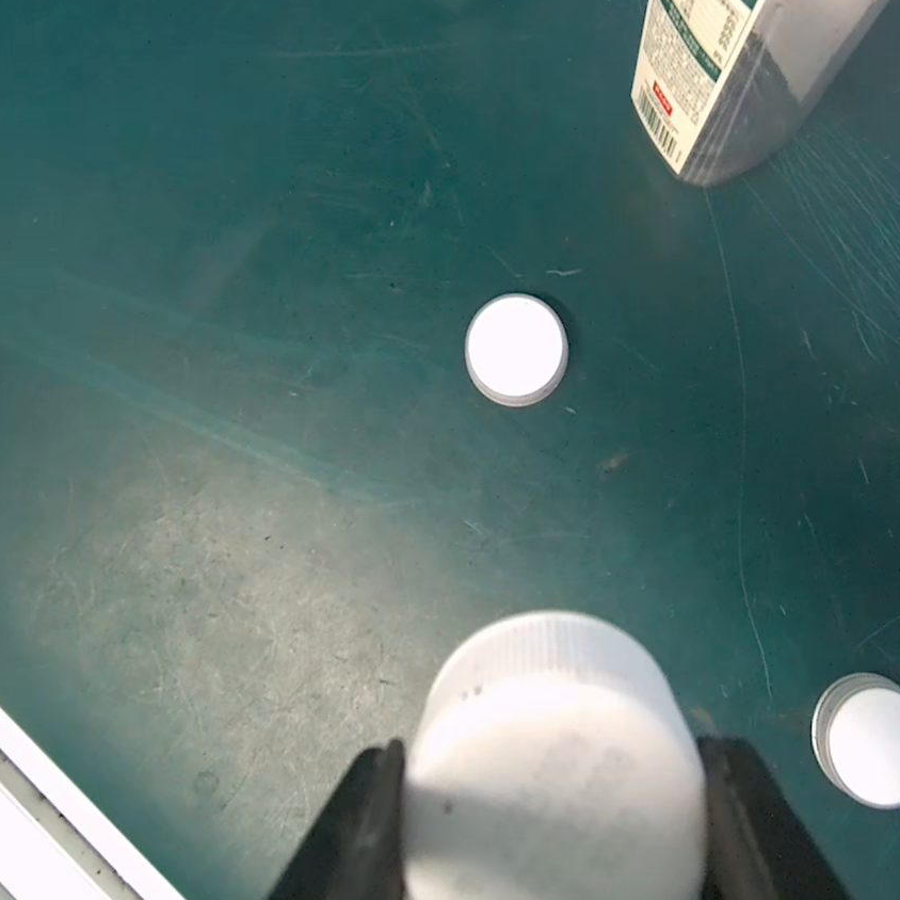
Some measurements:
If depth keying removed only the more distant of the round white plastic cap at (516, 346) and the large white cap at (551, 762), would the large white cap at (551, 762) stay in the picture?
Options: no | yes
=> yes
If the two objects were actually the same size, which would look bigger in the image, the round white plastic cap at (516, 346) or the large white cap at (551, 762)?
Options: the large white cap | the round white plastic cap
=> the large white cap
